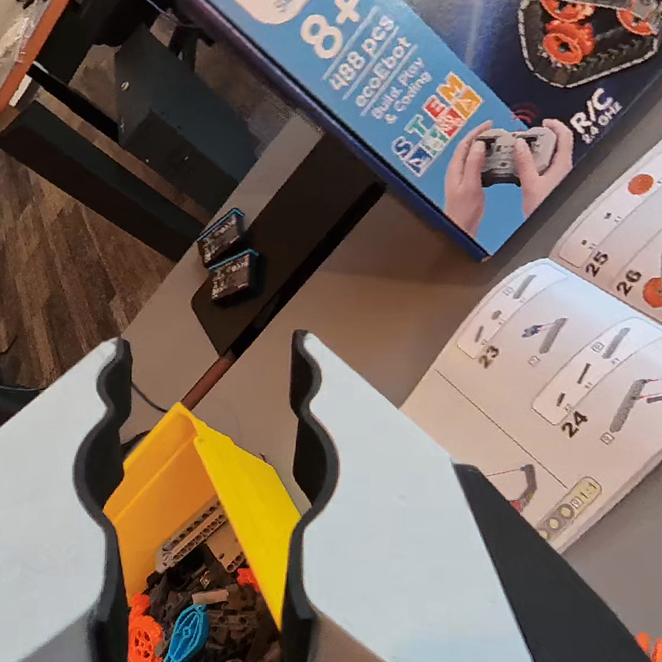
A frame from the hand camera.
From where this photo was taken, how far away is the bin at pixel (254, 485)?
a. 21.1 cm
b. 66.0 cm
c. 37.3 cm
c. 37.3 cm
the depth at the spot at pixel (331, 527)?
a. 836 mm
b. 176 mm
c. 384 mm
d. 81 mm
d. 81 mm
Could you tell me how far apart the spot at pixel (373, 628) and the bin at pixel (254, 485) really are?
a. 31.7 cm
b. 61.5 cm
a. 31.7 cm
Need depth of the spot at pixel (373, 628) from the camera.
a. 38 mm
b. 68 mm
b. 68 mm
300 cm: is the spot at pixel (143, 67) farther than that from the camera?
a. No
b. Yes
a. No
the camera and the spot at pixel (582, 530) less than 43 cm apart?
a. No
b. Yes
b. Yes
